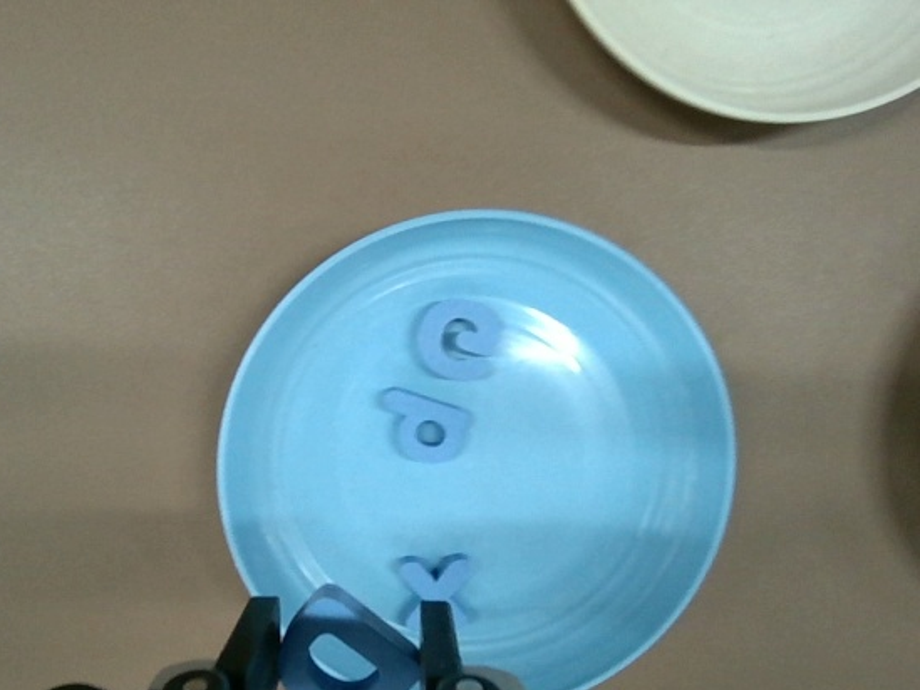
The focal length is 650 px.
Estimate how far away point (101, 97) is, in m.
0.250
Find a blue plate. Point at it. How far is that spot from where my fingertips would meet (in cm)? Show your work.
Where the fingertips would meet: at (348, 654), depth ≈ 16.4 cm
Blue plate: at (582, 486), depth ≈ 27.3 cm
Ahead = object depth - fingertip depth = 27.3 - 16.4 = 10.9 cm
Right of the fingertips ≈ 9.2 cm
Down from the fingertips ≈ -3.0 cm
Straight-line distance = sqrt(ahead^2 + right^2 + down^2) = sqrt(10.9^2 + 9.2^2 + (-3.0)^2) = 14.6 cm
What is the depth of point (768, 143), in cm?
26.0
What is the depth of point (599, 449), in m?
0.271
